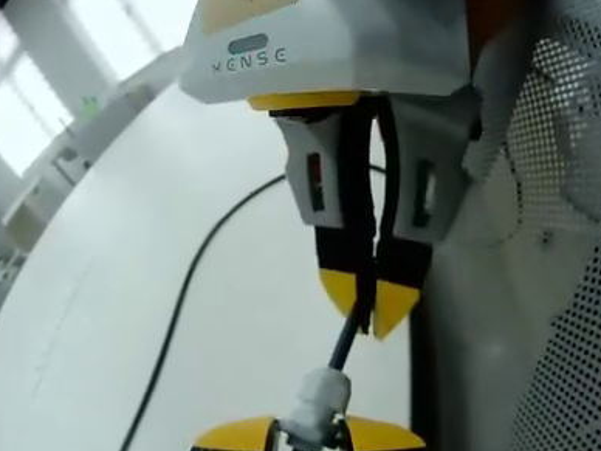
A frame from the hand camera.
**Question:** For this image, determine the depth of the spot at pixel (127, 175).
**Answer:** 80.4 centimeters

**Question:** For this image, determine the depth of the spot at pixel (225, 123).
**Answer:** 73.0 centimeters

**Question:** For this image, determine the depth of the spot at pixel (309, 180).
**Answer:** 14.3 centimeters

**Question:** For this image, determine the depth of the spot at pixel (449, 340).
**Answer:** 21.9 centimeters

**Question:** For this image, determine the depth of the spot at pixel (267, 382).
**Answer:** 24.8 centimeters

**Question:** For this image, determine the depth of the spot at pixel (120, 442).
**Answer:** 24.9 centimeters

